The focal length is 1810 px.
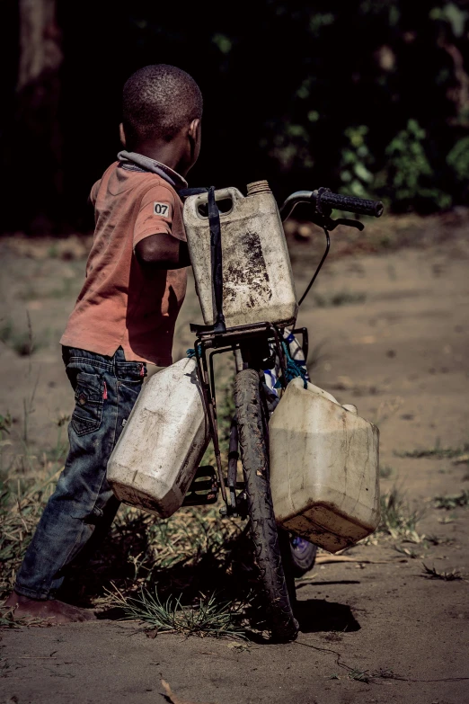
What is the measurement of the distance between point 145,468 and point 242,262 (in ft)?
2.21

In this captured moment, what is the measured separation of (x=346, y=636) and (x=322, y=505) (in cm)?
89

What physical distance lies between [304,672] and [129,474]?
0.76m

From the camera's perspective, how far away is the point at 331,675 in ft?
16.9

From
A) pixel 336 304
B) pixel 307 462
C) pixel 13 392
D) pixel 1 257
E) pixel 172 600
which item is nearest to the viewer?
pixel 307 462

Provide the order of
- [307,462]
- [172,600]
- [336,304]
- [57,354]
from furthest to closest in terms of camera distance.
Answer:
[336,304] → [57,354] → [172,600] → [307,462]

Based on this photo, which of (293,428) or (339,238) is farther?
(339,238)

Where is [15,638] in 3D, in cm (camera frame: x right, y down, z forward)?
(-67, 88, 554)

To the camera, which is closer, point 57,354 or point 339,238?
point 57,354

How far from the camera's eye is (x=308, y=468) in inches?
203

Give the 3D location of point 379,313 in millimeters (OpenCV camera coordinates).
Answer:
(1364, -363, 17062)

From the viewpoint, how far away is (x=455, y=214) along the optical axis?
23734 mm

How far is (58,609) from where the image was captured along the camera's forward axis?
19.6 feet

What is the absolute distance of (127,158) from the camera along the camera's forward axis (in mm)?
5871

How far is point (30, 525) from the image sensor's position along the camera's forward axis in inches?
284

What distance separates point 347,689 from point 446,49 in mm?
21437

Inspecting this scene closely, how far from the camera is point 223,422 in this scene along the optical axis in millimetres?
8906

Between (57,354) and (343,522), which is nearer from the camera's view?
(343,522)

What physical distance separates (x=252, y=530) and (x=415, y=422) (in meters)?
6.11

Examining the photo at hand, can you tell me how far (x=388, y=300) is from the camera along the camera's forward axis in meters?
18.0

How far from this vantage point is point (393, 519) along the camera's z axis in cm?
806

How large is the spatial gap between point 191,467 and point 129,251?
2.43ft

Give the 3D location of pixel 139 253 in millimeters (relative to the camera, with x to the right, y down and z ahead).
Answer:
(-282, -294, 5406)
